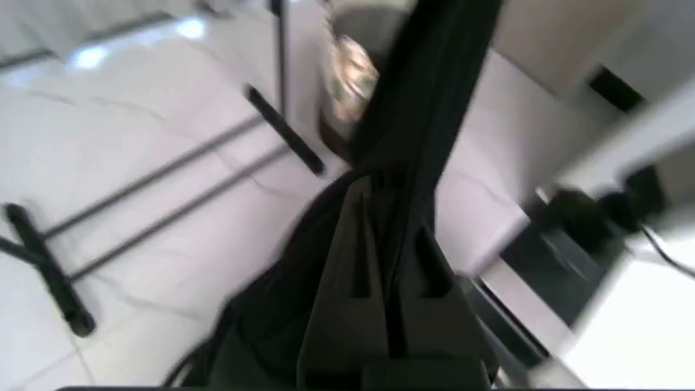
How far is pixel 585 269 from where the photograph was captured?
0.527 meters

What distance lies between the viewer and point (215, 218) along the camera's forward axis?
984 millimetres

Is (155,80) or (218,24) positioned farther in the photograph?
(218,24)

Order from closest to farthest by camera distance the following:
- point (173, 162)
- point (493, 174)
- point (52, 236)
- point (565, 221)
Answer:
1. point (565, 221)
2. point (52, 236)
3. point (173, 162)
4. point (493, 174)

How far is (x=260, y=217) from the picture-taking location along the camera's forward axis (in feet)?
3.303

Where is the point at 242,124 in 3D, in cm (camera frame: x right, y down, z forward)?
(-33.4, -23.9, 114.3)

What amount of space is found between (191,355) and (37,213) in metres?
0.565

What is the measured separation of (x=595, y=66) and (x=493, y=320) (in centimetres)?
127.9

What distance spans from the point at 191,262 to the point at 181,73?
0.683 m

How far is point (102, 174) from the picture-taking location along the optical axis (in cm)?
99.5

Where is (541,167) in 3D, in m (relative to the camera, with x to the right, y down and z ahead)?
(0.700, -0.109, 1.261)

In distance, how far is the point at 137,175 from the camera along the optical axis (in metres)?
1.009

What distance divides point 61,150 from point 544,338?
125.6 cm

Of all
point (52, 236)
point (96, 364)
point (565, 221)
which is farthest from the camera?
point (52, 236)

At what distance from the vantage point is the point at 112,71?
1164mm

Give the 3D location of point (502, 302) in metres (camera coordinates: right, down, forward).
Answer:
(0.215, 0.144, 0.486)

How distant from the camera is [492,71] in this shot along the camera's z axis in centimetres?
145.5

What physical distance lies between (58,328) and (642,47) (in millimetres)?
2099

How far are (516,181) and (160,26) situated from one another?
1.386m

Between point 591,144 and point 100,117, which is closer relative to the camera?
point 100,117

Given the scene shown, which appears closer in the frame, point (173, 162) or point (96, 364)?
point (96, 364)

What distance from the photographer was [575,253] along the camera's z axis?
0.534m

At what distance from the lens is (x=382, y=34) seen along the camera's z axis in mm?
1131
